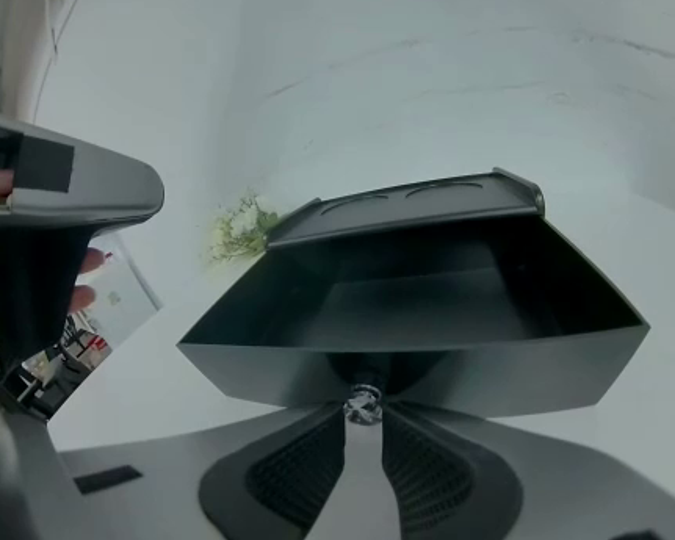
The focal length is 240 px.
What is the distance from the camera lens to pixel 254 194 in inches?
20.45

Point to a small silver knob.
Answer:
[362, 403]

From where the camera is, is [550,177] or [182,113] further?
[182,113]

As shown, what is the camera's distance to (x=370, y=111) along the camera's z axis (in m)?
0.41

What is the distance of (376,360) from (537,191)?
162mm

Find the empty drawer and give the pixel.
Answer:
(483, 359)

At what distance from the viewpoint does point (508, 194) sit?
6.63 inches

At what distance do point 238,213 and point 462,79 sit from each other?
49.1cm

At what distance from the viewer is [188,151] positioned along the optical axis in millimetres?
583

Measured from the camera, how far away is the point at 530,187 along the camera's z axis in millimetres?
142

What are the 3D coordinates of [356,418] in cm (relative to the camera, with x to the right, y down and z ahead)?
(0.8, 6.9, 9.7)

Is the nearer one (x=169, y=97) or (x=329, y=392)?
(x=329, y=392)

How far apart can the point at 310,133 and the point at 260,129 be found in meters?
0.13

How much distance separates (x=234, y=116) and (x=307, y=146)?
0.675 feet

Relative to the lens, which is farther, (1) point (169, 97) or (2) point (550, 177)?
(1) point (169, 97)

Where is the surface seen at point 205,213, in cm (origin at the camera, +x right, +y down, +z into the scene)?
(-39.9, -17.4, 67.6)

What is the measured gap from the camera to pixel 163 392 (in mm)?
201

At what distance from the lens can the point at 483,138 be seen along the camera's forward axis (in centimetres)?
36.0

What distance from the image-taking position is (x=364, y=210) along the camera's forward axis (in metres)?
0.23
